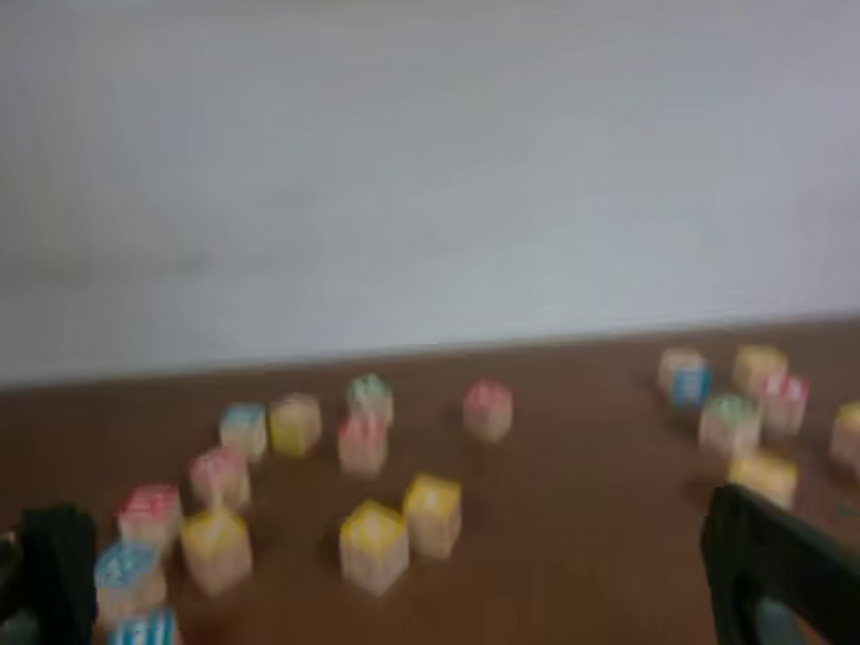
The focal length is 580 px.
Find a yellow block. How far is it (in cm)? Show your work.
Pixel: (434, 493)
Opposite edges: (407, 493), (460, 501)
Apparent size = √((460 - 407)² + (501 - 493)²) = 54 px
Real size ≈ 3.5 cm
Depth = focal length × real size / apparent size = 580 × 3.5 / 54 = 37.6 cm
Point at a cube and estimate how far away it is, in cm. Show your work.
Pixel: (214, 531)
Opposite edges: (206, 510), (228, 588)
Apparent size = √((228 - 206)² + (588 - 510)²) = 81 px
Real size ≈ 4.8 cm
Depth = focal length × real size / apparent size = 580 × 4.8 / 81 = 34.4 cm
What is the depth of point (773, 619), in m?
0.077
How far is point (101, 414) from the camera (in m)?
0.565
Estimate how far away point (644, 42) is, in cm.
55.1
